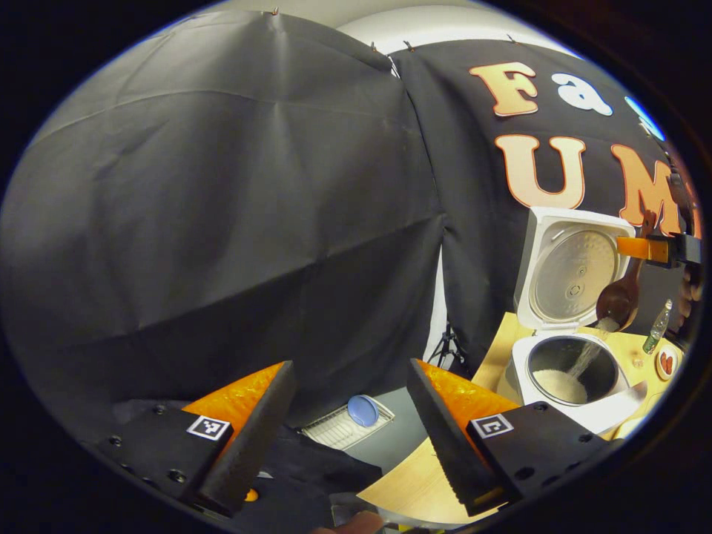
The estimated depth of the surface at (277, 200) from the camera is 15.2 inches.
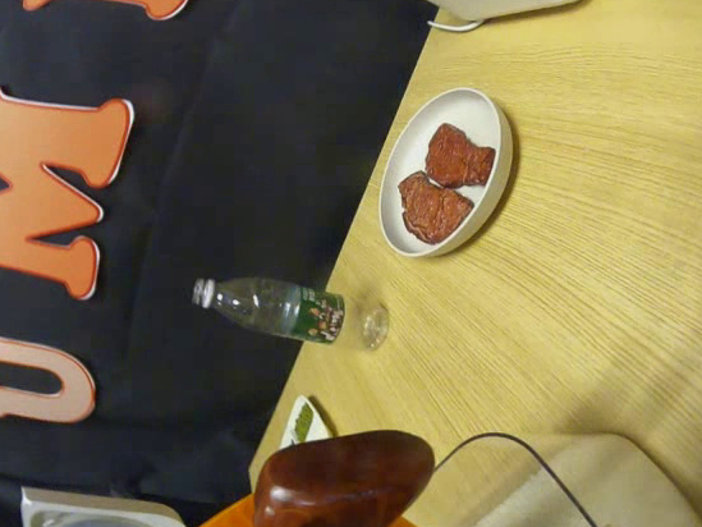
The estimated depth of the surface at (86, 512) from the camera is 12.4 inches.
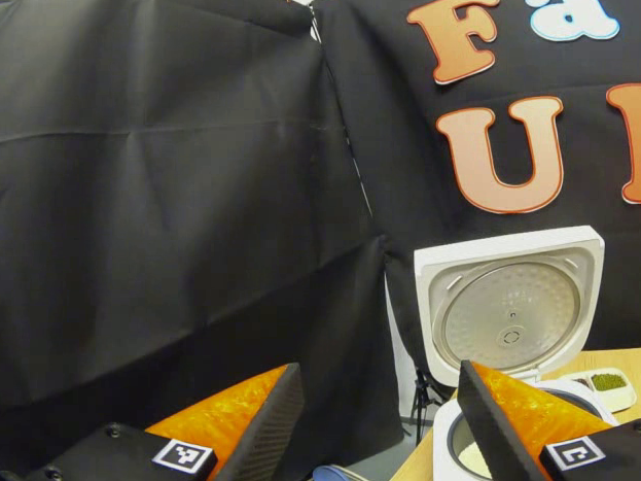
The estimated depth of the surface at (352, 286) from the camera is 37.4 inches.
